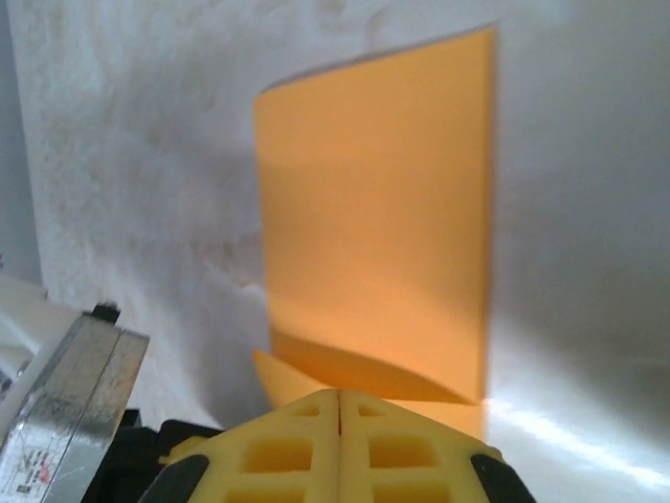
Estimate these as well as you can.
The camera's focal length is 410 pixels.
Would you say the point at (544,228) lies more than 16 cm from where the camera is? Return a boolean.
false
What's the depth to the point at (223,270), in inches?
8.1 in
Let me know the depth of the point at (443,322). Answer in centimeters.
12.0 cm
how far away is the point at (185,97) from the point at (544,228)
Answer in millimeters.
186 mm
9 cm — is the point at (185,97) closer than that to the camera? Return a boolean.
false
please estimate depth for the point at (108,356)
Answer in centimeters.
12.1 cm
